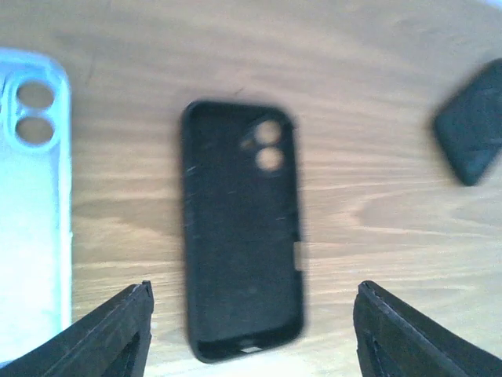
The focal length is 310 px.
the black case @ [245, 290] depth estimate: 7.8 in.
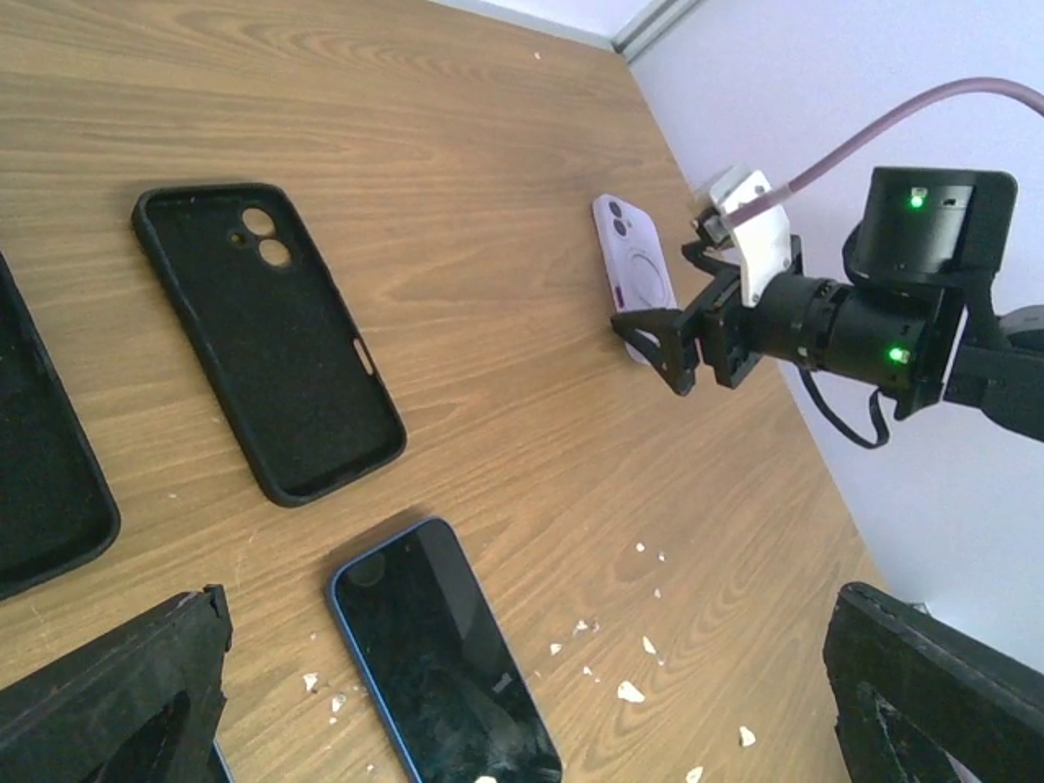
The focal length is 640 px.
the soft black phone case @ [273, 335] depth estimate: 11.6 in.
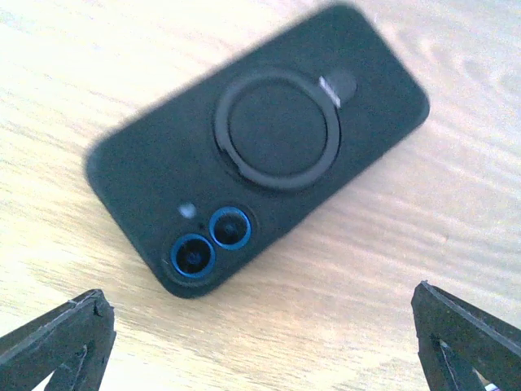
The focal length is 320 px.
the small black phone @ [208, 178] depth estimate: 5.1 in.
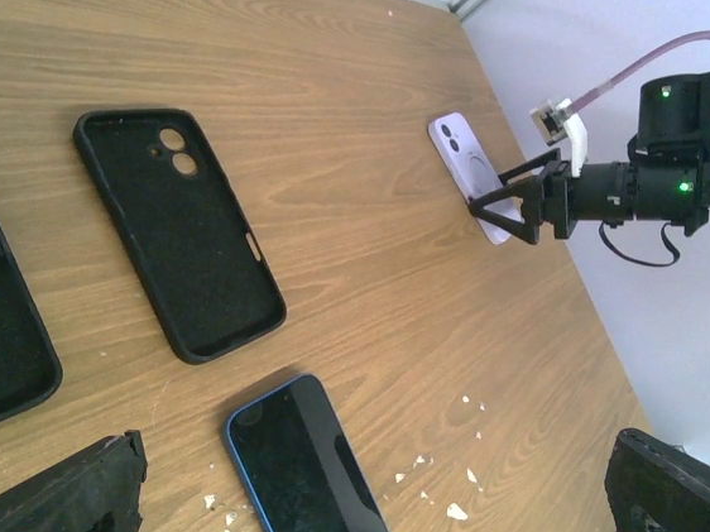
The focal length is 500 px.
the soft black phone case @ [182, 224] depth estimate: 11.4 in.
